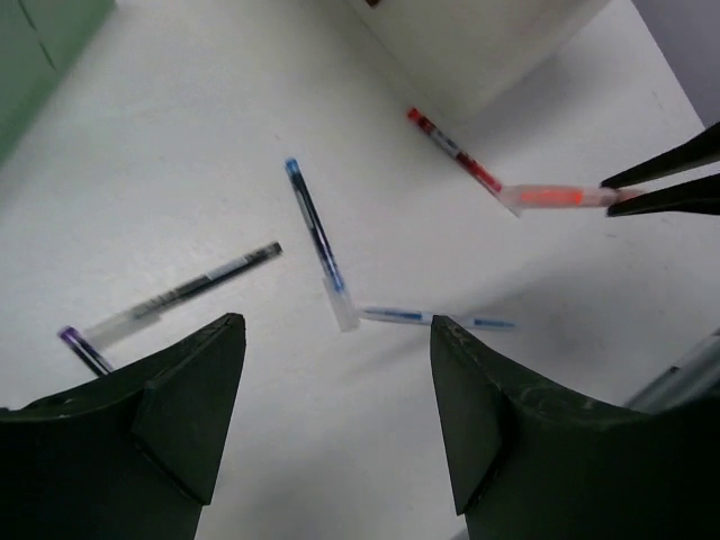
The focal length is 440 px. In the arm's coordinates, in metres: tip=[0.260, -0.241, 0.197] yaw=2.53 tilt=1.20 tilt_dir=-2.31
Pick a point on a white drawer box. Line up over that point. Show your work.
White drawer box: at (464, 50)
Where the gripper would land: (265, 368)
Offset right in the image: about 0.133 m
Offset up in the image: about 0.252 m
Image right, in the arm's axes = (cos(yaw), sin(yaw)) = (cos(2.53), sin(2.53)) = (-0.819, 0.574)
Image up, in the arm's axes = (-sin(yaw), cos(yaw)) = (-0.574, -0.819)
Move = offset right * image right + offset up * image up = 0.133 * (-0.819, 0.574) + 0.252 * (-0.574, -0.819) = (-0.254, -0.130) m
New position = tip + move = (0.260, -0.241) + (-0.254, -0.130) = (0.006, -0.371) m
Distance to move = sqrt((-0.254)^2 + (-0.130)^2) = 0.285 m
Lined up already (within 0.02 m)? 0.285 >= 0.02, so no
